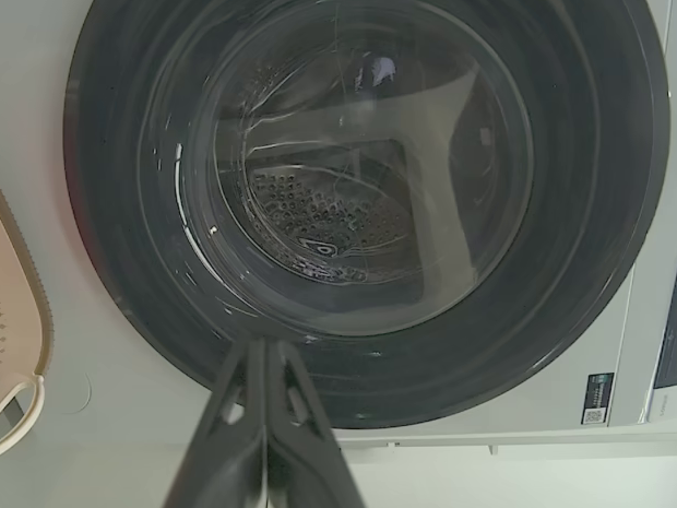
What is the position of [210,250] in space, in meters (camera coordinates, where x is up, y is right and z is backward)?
(0.003, -0.124, -0.508)

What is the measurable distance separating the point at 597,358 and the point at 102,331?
51.0cm

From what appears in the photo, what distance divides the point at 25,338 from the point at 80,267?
0.283 feet

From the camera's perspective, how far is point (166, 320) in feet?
1.585

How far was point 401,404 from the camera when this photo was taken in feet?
1.716

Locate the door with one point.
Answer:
(601, 212)

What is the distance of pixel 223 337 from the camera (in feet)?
1.622

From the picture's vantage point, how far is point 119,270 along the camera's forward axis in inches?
18.17

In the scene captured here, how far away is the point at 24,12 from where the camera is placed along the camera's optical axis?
0.419 m

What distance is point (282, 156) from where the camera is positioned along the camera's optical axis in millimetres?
504

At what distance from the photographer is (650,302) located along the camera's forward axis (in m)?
0.533

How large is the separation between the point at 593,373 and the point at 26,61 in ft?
1.984

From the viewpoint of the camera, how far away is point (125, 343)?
547 mm

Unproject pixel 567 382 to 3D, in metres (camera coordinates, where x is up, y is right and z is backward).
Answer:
(-0.134, 0.233, -0.566)
